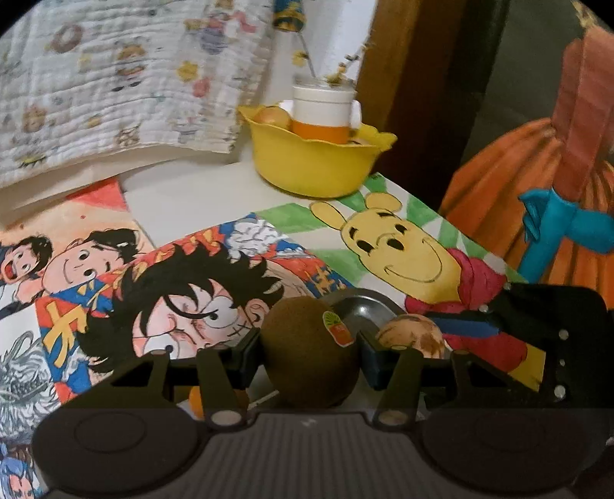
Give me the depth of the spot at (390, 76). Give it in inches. 15.0
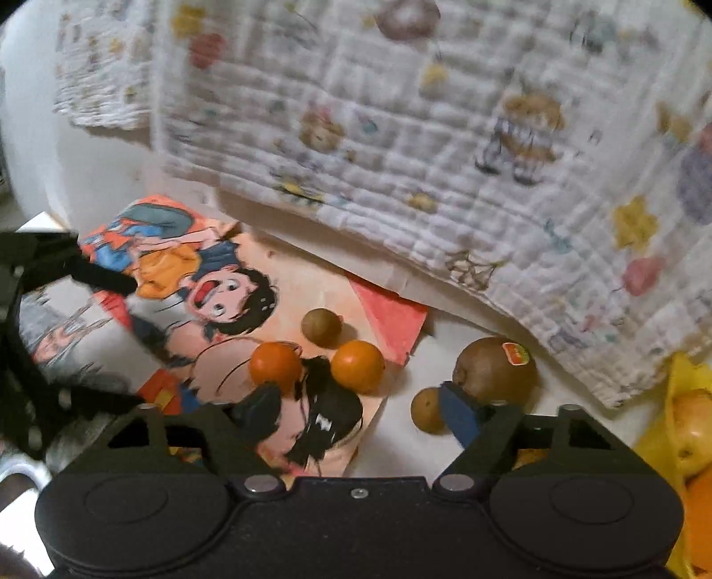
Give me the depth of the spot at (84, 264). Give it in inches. 6.7
